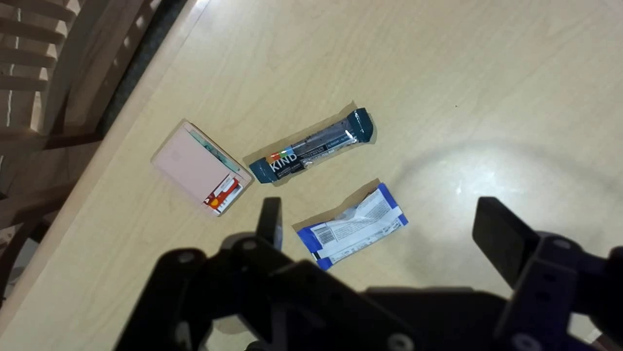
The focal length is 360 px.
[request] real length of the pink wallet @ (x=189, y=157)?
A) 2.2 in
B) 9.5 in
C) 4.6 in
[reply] C
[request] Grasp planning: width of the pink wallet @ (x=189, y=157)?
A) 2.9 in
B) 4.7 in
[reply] A
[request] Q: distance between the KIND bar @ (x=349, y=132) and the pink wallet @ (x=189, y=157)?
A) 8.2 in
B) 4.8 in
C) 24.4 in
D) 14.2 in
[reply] A
